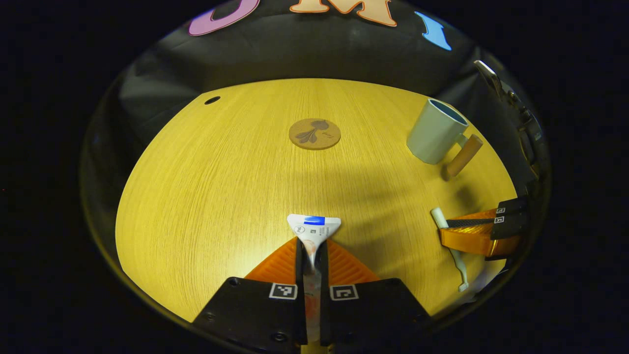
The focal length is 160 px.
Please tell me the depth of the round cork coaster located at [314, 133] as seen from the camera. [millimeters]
246
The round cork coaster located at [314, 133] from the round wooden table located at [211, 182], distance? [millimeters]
180
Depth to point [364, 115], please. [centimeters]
29.6
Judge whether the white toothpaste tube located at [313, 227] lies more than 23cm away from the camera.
No
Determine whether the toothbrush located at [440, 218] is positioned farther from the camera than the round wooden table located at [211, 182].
No
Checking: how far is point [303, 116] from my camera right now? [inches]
11.1
